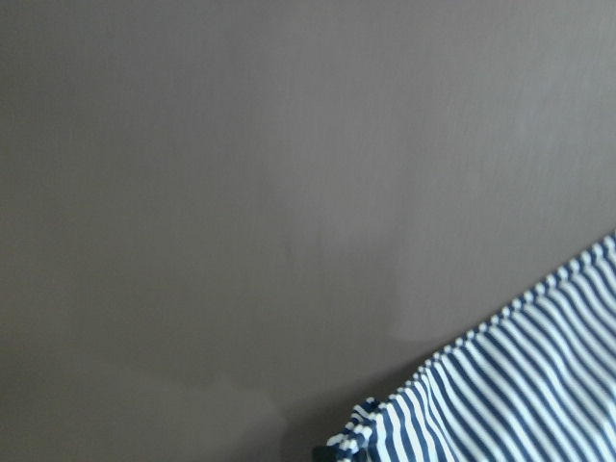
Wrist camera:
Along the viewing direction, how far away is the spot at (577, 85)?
7.8 inches
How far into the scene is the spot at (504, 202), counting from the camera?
7.6 inches
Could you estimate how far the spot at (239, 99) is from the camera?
7.4 inches
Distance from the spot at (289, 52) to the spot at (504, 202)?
4.4 inches
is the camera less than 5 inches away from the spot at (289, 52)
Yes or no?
no
